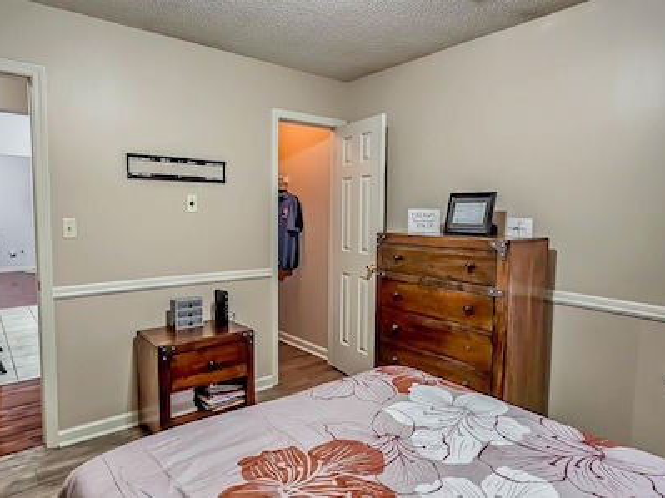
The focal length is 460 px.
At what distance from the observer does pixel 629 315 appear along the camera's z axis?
2.23 m

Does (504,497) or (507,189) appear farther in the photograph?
(507,189)

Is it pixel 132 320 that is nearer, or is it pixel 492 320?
pixel 492 320

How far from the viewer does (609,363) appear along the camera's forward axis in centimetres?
232

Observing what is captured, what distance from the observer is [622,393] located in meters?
2.27

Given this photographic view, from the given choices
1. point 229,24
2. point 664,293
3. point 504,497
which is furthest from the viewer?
point 229,24

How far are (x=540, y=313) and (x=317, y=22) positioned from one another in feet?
6.42

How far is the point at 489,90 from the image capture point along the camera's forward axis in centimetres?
272

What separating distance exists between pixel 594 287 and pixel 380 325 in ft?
3.73

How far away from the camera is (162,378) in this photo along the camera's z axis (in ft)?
7.93

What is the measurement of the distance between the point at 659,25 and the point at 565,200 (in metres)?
0.84

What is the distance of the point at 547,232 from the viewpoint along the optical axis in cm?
253

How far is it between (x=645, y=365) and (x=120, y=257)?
2758mm

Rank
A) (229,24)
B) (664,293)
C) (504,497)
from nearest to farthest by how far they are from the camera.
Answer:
(504,497) < (664,293) < (229,24)

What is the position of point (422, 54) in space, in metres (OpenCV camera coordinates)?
(0.58, -1.26, 3.02)

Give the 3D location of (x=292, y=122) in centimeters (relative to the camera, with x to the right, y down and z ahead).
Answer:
(-30, -93, 337)

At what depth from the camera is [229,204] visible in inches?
121

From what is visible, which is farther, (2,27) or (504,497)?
(2,27)

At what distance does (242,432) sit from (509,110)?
2238 mm

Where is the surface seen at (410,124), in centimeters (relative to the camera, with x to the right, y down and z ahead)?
(53, -86, 318)

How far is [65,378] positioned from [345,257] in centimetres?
202

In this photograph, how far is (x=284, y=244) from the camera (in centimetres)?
400

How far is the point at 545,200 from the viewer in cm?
252
